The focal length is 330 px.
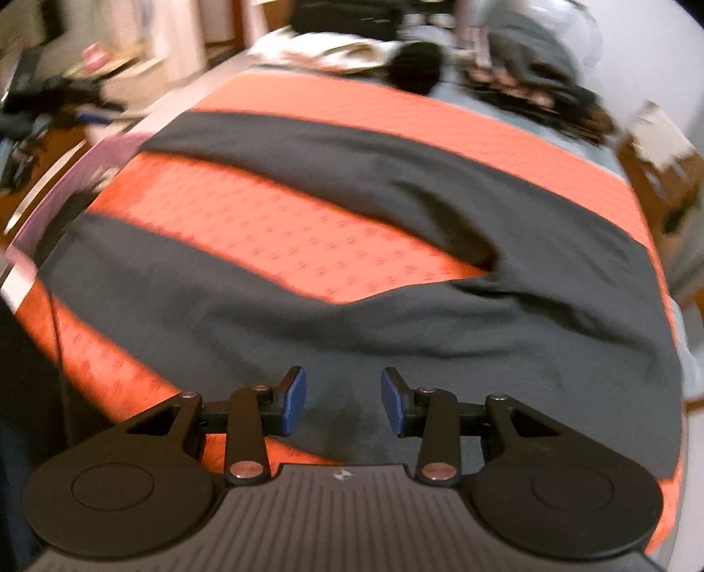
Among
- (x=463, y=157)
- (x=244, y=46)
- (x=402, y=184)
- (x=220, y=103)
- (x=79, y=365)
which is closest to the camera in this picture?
(x=79, y=365)

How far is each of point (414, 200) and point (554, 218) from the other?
17.7 centimetres

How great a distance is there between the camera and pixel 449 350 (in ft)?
0.776

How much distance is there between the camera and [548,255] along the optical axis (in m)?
0.295

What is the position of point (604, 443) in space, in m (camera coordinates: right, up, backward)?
(0.229, -0.131, -0.197)

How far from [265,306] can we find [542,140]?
0.537 metres

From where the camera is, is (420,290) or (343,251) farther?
(343,251)

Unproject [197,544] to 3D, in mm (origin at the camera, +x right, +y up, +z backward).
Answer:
(-22, -38, -35)

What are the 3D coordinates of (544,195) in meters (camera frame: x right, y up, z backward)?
(0.249, 0.124, -0.339)

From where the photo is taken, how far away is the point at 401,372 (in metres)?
0.229

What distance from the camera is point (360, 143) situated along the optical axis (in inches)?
14.13

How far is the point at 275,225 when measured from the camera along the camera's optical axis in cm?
30.7

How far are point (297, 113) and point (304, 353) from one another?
0.368 metres

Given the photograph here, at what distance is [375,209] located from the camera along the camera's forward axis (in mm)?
307

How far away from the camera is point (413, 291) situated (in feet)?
0.807

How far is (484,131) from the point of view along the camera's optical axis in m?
0.435

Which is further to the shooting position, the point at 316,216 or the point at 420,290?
the point at 316,216

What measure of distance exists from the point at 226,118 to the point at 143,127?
214.8cm

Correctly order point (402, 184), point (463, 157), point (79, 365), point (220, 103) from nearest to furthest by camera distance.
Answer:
point (79, 365), point (402, 184), point (463, 157), point (220, 103)

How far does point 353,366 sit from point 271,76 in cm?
55.3

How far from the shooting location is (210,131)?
0.374 metres

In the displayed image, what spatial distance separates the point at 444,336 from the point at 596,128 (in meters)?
0.635
